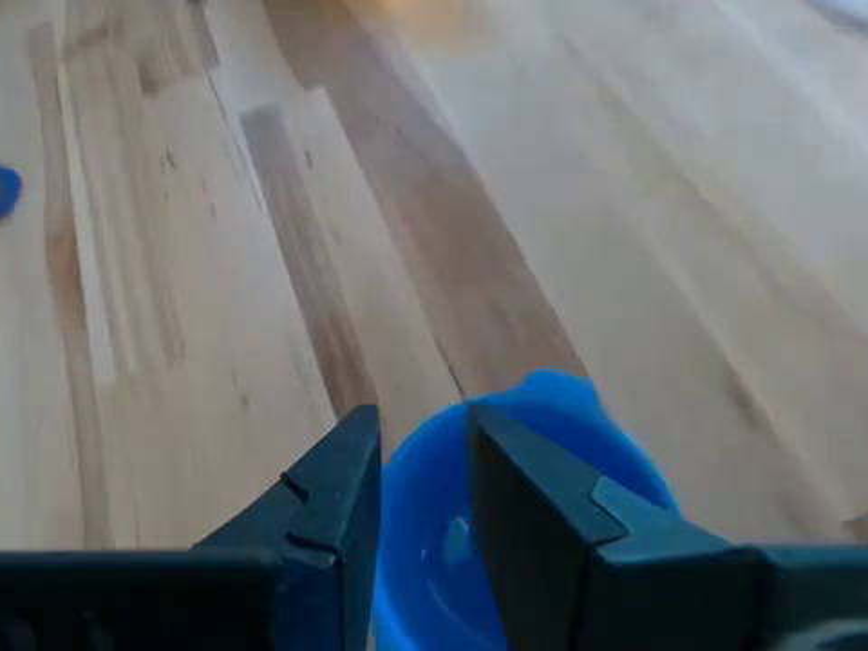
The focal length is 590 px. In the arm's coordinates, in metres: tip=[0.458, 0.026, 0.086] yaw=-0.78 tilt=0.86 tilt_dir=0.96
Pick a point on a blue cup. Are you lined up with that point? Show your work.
Blue cup: at (436, 613)
Going straight down, the gripper lands at: (457, 508)
Error right in the image ≈ -0.007 m
Error up in the image ≈ -0.028 m
Image right, in the arm's axes = (cos(yaw), sin(yaw)) = (cos(-0.78), sin(-0.78)) = (0.711, -0.703)
Image up, in the arm's axes = (-sin(yaw), cos(yaw)) = (0.703, 0.711)
Move = error right * image right + error up * image up = -0.007 * (0.711, -0.703) + (-0.028) * (0.703, 0.711) = (-0.025, -0.015) m
Target = tip + move = (0.458, 0.026) + (-0.025, -0.015) = (0.433, 0.011) m
Distance to move = sqrt((-0.025)^2 + (-0.015)^2) = 0.029 m
Lined up (within 0.02 m)? 0.029 >= 0.02, so no
